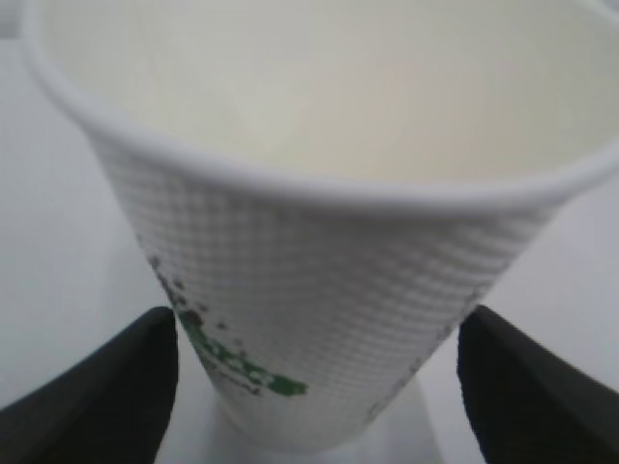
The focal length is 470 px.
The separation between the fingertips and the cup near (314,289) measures 6.6 cm.
